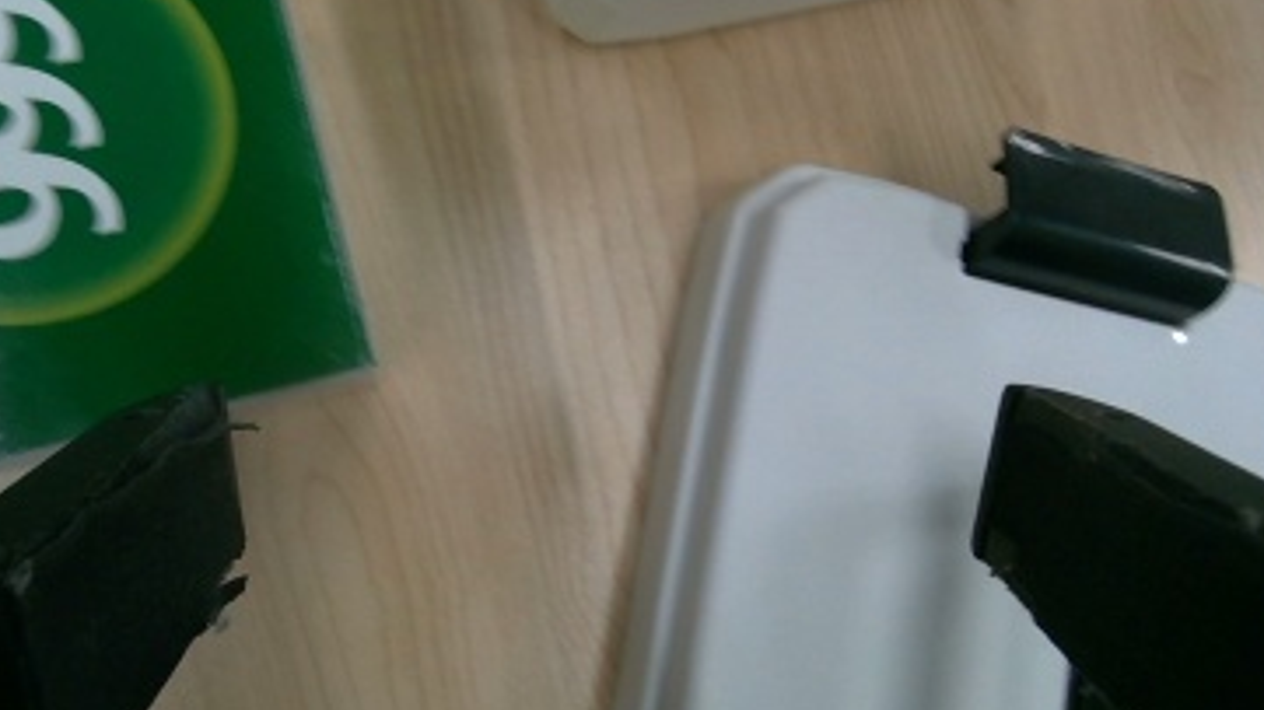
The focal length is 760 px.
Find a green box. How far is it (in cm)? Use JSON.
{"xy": [50, 194], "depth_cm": 9.7}
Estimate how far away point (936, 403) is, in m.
0.18
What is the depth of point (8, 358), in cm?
9.6
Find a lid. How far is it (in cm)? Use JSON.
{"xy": [873, 526], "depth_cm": 17.3}
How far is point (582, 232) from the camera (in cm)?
19.1
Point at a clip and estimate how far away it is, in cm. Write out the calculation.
Position in the image: (1097, 225)
Edges: (1086, 301), (1127, 164)
Size in the image = √((1127 − 1086)² + (301 − 164)²) = 143 px
Real size ≈ 3.5 cm
Depth = focal length × real size ÷ size in the image = 760 × 3.5 ÷ 143 = 18.6 cm
